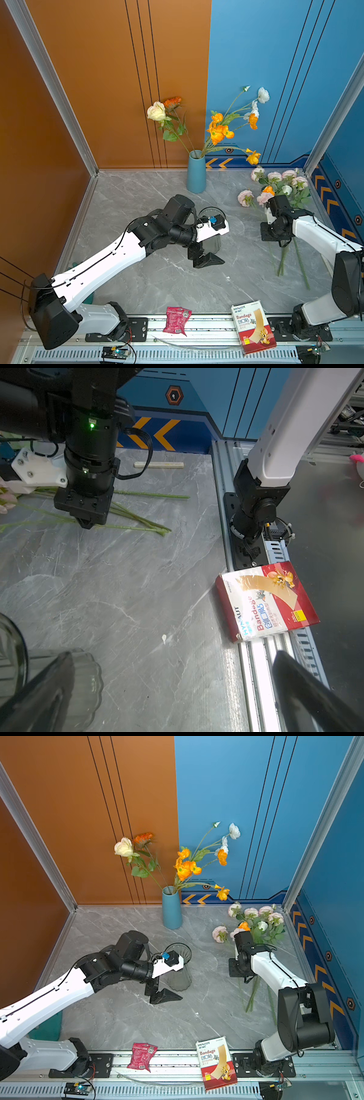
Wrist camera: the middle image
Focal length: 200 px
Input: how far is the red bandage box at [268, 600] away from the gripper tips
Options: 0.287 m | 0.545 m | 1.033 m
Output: 0.287 m
